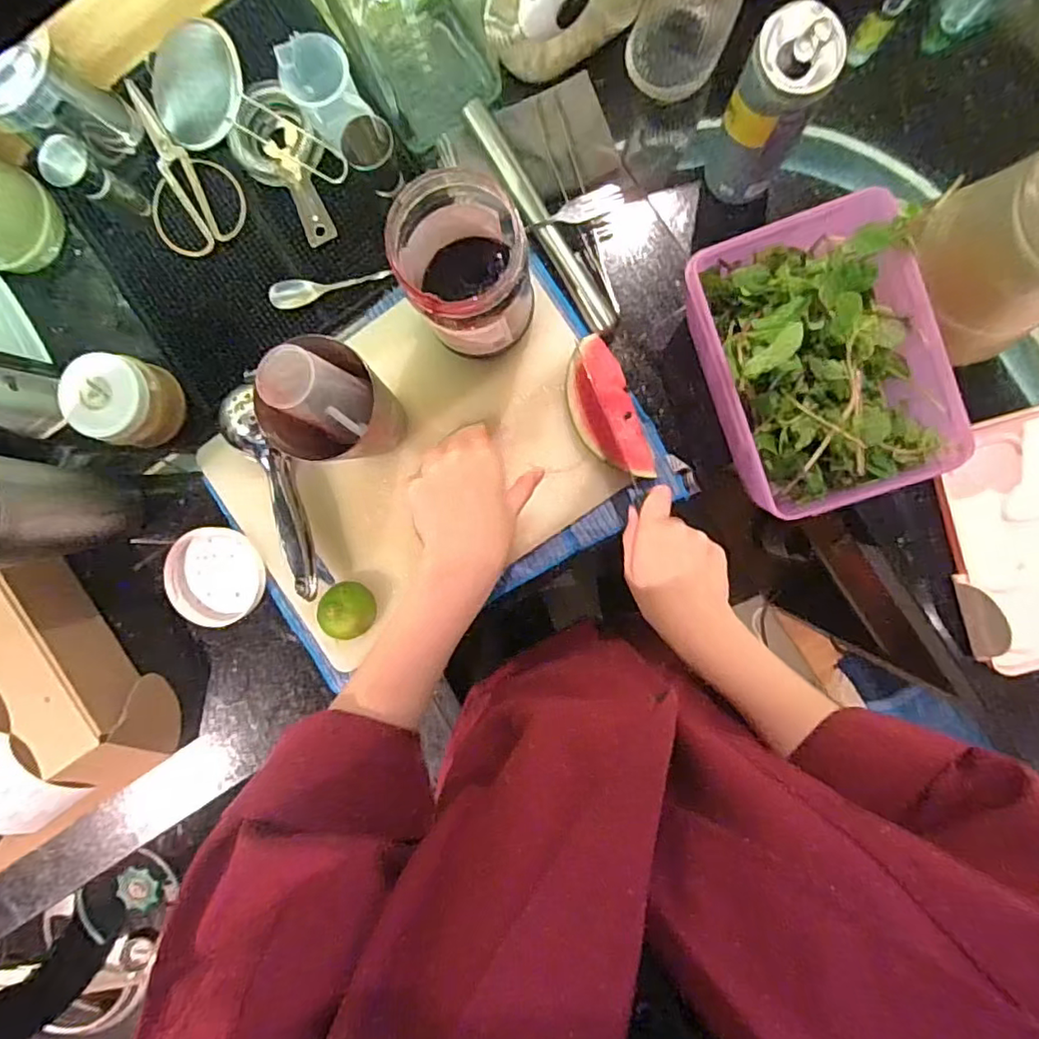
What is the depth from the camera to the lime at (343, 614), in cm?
52.7
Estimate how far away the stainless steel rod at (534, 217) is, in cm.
50.8
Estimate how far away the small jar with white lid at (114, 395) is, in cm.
51.9
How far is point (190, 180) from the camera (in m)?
0.531
